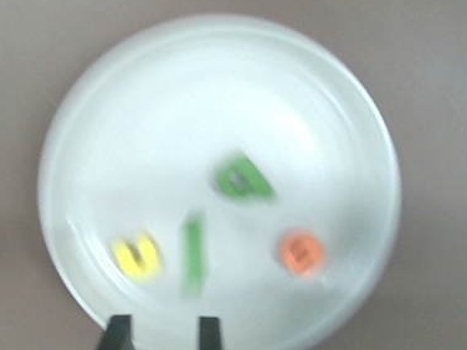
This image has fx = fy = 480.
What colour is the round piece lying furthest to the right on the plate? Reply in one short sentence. The round piece is orange.
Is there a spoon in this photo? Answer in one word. No
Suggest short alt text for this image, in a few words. Small colourful pieces on a plate
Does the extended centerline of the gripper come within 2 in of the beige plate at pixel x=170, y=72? No.
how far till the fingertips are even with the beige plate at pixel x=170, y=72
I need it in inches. Around 4.5 in forward.
